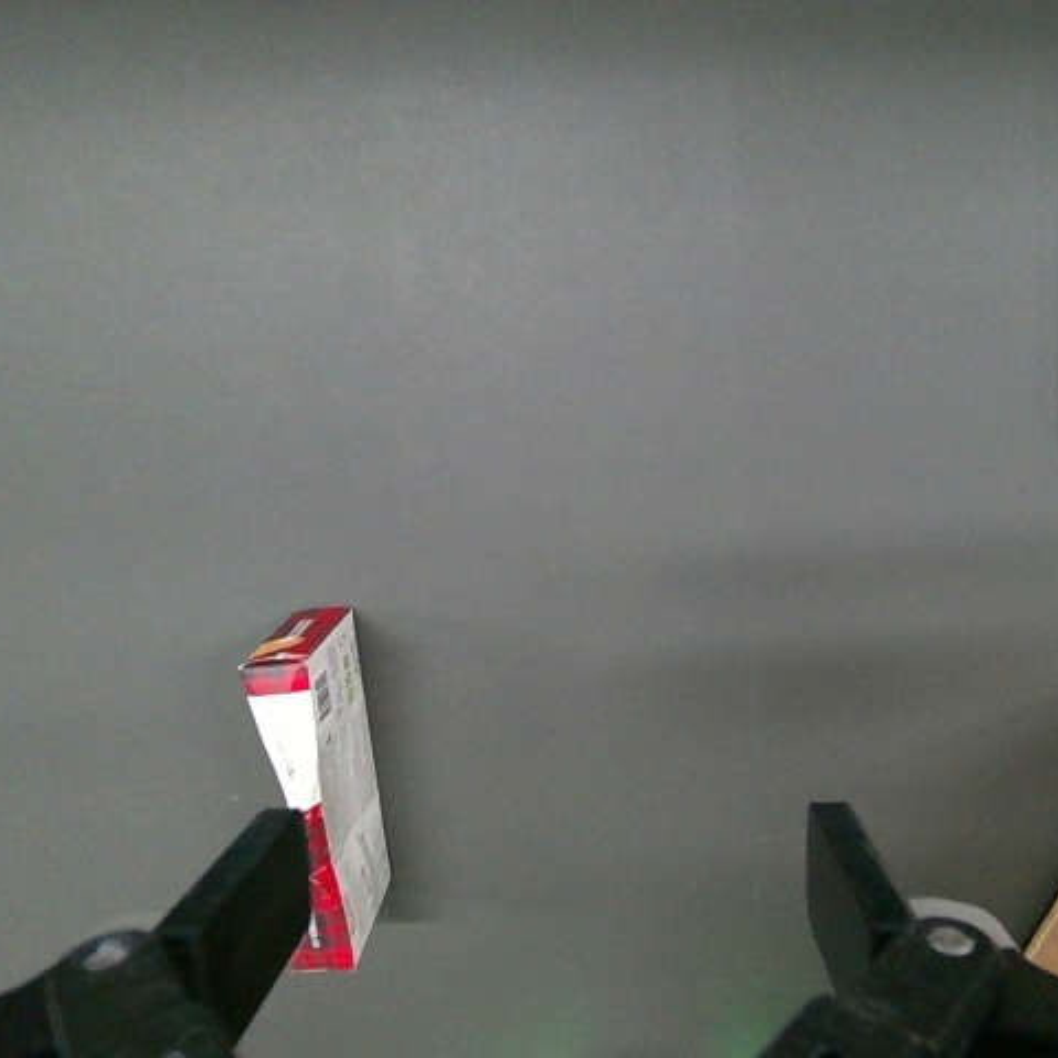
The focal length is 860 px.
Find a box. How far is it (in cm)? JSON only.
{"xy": [303, 677], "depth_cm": 49.5}
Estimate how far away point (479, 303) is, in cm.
54.6
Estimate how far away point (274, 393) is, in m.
0.560
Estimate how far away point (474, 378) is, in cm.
55.7
